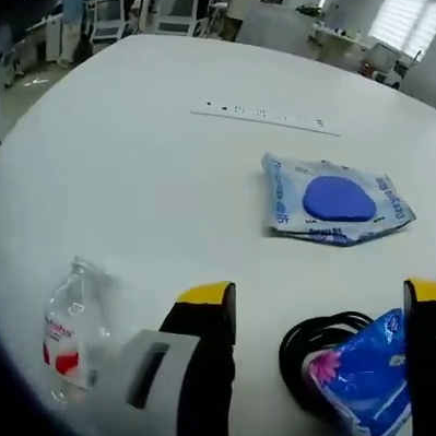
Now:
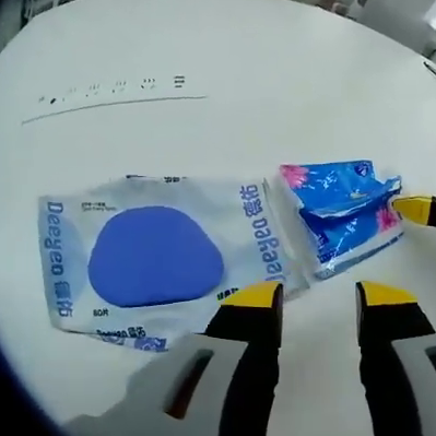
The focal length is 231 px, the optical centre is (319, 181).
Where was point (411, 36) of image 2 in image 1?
out of view
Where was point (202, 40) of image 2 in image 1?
[317, 100]
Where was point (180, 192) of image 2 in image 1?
[348, 173]
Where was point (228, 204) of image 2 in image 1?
[372, 183]
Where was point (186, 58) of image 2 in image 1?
[314, 109]
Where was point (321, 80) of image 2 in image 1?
[393, 135]
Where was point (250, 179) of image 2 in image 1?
[378, 175]
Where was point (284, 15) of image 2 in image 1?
[355, 87]
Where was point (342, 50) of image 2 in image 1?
[398, 116]
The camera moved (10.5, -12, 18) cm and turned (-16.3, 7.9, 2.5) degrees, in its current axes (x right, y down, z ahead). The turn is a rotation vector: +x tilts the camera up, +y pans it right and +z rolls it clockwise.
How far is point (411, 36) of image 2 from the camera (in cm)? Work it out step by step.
Match in image 1: out of view, so can't triangulate
Depth by eye ≈ 108.8 cm
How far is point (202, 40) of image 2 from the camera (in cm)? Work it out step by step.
Match in image 1: (317, 100)
Lens distortion: too large to triangulate
Depth by eye ≈ 29.2 cm
